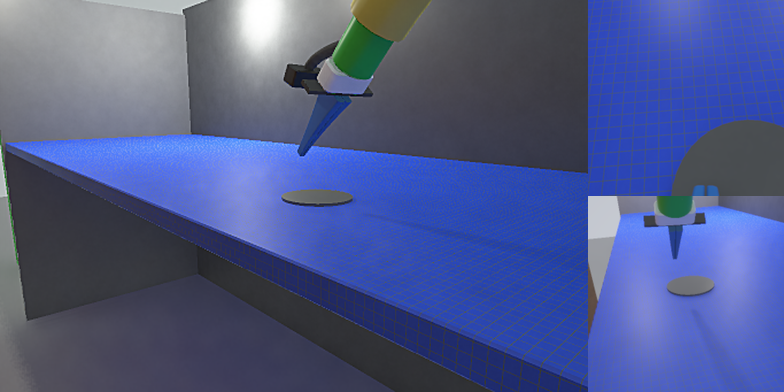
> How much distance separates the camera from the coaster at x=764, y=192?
I'd say 13.6 cm.
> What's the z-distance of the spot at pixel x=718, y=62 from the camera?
Around 18.1 cm.
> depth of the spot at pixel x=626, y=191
The spot at pixel x=626, y=191 sits about 14.9 cm away.
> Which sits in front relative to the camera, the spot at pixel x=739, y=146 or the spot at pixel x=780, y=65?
That would be the spot at pixel x=739, y=146.
